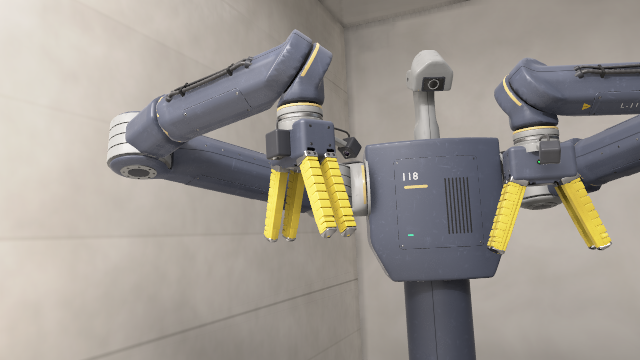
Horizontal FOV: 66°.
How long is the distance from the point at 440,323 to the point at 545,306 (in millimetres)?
1904

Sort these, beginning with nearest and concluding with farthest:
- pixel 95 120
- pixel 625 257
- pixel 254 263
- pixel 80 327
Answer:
pixel 80 327, pixel 95 120, pixel 254 263, pixel 625 257

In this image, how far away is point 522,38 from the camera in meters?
2.825

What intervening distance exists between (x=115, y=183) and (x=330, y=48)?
1965 millimetres

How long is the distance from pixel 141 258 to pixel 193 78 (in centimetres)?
64.7

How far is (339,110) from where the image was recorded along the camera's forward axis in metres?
3.044

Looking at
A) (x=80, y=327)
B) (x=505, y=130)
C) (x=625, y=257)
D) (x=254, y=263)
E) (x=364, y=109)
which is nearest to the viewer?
(x=80, y=327)

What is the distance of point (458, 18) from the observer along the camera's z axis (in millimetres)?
2979

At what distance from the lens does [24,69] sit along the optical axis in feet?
3.600

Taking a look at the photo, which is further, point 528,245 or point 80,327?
point 528,245

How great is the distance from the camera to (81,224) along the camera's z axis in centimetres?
120.1

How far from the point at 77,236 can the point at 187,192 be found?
0.445 meters

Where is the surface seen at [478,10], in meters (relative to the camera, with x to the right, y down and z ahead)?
(0.951, -1.017, 2.936)

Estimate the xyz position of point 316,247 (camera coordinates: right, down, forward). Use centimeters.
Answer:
(-1.8, 34.8, 252.1)

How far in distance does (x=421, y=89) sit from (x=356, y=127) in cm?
208.0

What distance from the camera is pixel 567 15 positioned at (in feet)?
9.000

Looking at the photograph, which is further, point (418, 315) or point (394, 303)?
point (394, 303)

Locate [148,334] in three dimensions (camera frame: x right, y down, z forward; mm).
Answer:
(-482, 434, 1375)

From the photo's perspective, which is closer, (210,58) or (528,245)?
(210,58)

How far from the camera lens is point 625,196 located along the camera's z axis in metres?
2.557

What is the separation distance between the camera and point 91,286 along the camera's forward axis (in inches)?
47.70

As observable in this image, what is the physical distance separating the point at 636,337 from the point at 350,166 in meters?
2.211

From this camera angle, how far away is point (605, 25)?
8.743 ft
